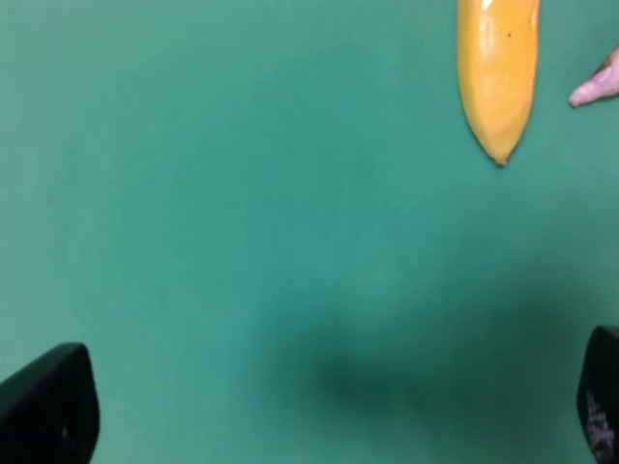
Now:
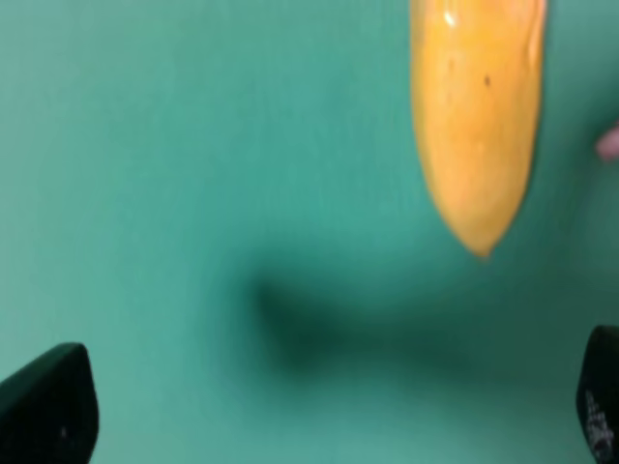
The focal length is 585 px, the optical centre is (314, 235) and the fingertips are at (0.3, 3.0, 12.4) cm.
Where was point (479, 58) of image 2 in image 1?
[504, 21]
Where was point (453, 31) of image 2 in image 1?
[488, 5]
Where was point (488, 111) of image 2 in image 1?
[511, 54]
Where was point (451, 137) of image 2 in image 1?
[487, 71]
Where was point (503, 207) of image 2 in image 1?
[518, 121]
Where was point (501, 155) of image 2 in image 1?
[518, 83]
